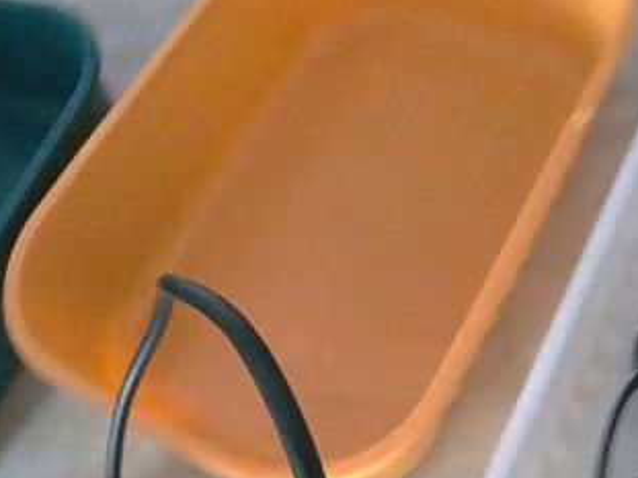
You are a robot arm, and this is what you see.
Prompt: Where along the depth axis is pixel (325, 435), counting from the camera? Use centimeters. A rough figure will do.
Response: about 29 centimeters

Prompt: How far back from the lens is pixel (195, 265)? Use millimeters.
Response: about 341 millimeters

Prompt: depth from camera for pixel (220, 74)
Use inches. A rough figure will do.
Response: about 14 inches

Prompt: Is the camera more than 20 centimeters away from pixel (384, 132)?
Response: yep

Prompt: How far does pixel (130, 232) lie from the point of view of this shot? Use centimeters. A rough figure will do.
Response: about 33 centimeters

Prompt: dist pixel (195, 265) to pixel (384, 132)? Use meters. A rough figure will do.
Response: about 0.10 meters

